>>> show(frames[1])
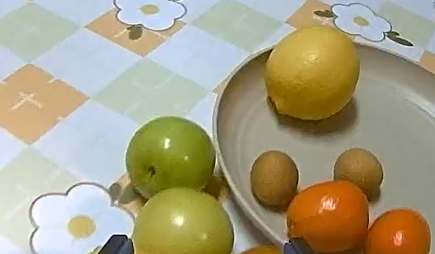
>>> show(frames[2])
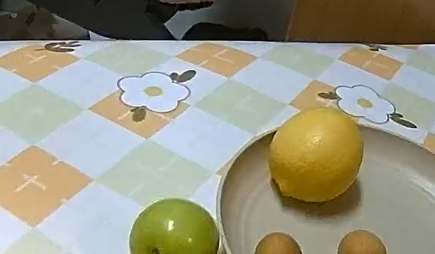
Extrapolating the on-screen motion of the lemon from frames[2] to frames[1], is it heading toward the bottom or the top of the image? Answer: The top
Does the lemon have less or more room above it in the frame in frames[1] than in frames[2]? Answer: Less
